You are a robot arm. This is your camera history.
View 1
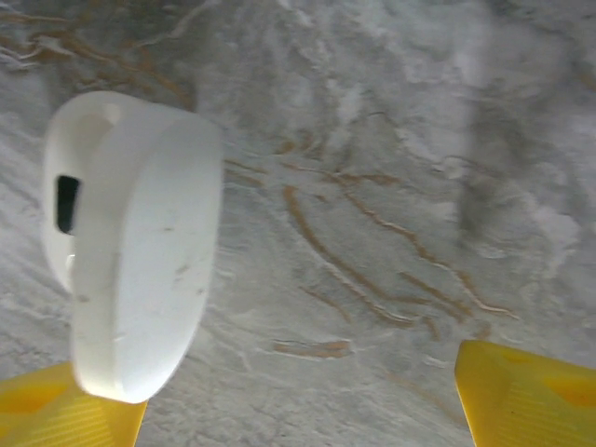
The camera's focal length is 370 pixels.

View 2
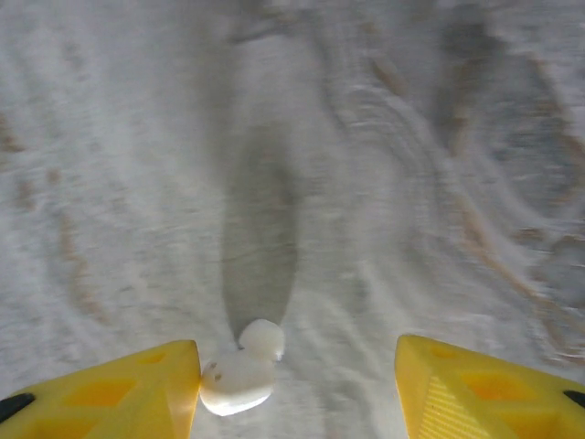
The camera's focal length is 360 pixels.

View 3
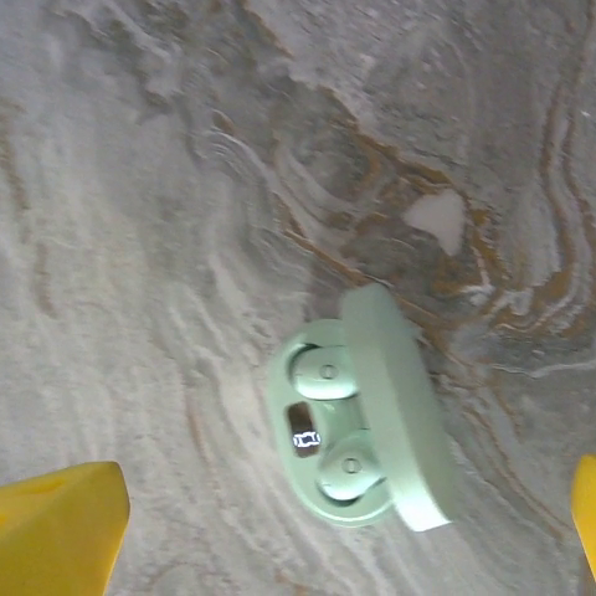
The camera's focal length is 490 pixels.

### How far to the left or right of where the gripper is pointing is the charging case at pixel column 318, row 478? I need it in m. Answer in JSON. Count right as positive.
{"right_m": -0.008}

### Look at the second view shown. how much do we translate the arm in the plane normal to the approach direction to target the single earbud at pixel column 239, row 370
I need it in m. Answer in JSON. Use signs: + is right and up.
{"right_m": -0.016, "up_m": -0.006}

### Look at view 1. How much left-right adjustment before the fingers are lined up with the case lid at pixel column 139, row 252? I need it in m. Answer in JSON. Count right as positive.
{"right_m": -0.027}

